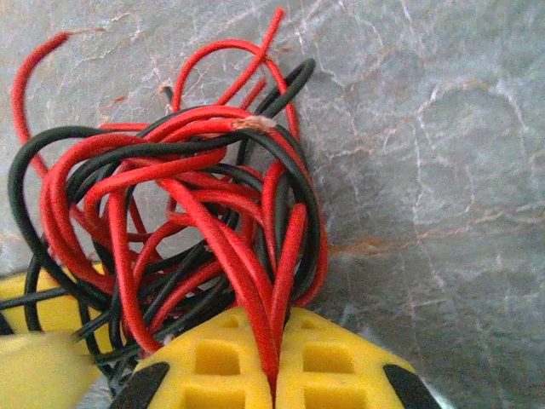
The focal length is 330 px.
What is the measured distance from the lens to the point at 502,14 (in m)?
0.09

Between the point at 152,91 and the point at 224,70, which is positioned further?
the point at 152,91

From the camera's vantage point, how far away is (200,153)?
0.316 feet

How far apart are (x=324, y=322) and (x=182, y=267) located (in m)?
0.05

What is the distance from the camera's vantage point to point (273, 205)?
0.09 metres

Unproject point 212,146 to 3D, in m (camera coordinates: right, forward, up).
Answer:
(-0.018, 0.095, 0.016)

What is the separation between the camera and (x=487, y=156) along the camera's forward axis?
0.286ft

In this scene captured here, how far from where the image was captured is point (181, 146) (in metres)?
0.09

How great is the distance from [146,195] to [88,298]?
8.7 centimetres

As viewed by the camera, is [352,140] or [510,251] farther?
[352,140]

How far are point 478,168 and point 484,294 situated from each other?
3.3 cm

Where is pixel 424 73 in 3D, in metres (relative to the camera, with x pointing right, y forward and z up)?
(0.044, 0.098, 0.038)

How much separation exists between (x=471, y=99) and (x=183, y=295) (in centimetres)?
10.2

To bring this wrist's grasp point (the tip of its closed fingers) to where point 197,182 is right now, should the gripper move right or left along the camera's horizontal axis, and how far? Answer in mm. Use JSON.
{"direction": "left", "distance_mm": 22}

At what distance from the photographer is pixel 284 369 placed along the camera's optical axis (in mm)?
62

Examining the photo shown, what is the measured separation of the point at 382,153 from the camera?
105 millimetres

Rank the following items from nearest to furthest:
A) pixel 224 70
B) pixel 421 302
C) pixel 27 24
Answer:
pixel 421 302, pixel 224 70, pixel 27 24

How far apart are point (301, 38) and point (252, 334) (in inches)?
4.20

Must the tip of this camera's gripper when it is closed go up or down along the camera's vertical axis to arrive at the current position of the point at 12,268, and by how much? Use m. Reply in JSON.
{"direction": "down", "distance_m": 0.035}

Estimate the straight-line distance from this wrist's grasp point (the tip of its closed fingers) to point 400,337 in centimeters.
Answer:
3.8

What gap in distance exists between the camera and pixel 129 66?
0.21m

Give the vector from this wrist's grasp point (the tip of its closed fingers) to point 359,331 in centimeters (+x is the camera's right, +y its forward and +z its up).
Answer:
(2.7, 1.3, -0.6)

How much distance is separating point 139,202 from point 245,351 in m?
0.15

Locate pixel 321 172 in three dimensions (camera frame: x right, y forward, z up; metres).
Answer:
(0.016, 0.118, 0.010)

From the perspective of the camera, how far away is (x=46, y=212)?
0.295 ft

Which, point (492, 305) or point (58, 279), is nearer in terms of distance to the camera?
point (492, 305)

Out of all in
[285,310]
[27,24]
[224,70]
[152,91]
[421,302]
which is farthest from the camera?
[27,24]
